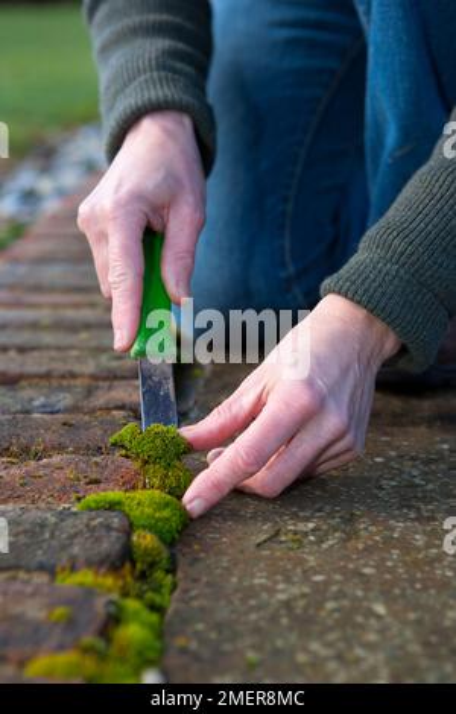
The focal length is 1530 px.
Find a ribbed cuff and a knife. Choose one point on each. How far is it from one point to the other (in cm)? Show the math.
Ribbed cuff: pixel (394, 304), depth: about 100.6 cm
Knife: pixel (140, 348), depth: about 105.7 cm
Offset across the image: about 17.3 cm
Depth offset = 105.7 - 100.6 = 5.1 cm
Distance = sqrt(offset across the image^2 + depth offset^2) = sqrt(17.3^2 + 5.1^2) = 18.0 cm
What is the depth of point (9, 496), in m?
0.968
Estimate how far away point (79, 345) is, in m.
1.308
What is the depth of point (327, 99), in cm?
139.1
